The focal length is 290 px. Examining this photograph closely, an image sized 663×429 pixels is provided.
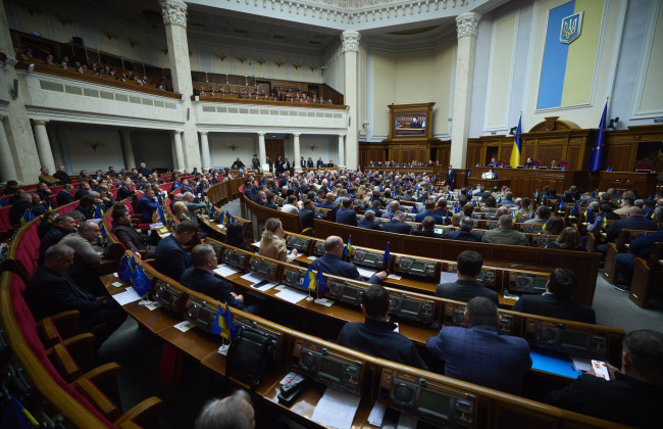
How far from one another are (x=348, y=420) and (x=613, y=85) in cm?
1430

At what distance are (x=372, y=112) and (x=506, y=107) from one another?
313 inches

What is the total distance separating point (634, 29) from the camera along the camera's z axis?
959cm

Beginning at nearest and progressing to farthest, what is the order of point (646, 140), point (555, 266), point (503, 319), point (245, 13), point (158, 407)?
point (158, 407)
point (503, 319)
point (555, 266)
point (646, 140)
point (245, 13)

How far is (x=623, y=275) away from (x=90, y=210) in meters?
9.82

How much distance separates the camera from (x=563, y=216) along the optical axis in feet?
23.2

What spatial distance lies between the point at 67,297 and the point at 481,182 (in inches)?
584

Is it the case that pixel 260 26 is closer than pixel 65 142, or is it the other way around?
pixel 65 142

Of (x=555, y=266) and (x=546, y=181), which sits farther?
(x=546, y=181)

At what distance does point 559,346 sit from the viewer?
6.81 feet

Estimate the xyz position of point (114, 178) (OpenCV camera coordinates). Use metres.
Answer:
(-8.60, -1.44, 11.31)

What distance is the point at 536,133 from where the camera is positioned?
12148mm

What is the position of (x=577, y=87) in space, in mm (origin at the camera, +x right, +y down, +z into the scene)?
(9654, -4977, 11180)

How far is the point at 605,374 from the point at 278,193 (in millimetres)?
8665

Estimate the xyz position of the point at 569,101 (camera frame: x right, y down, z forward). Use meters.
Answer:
(9.59, -4.54, 11.48)

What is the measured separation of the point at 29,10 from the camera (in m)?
12.1

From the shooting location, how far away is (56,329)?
7.93 feet

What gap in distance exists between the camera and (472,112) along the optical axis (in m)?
15.6

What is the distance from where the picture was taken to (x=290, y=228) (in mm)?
6066

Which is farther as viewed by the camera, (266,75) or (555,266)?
(266,75)

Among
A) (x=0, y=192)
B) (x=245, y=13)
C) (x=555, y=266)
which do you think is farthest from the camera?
(x=245, y=13)

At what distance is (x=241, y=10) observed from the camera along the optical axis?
14.5 meters

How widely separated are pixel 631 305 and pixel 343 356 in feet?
15.7
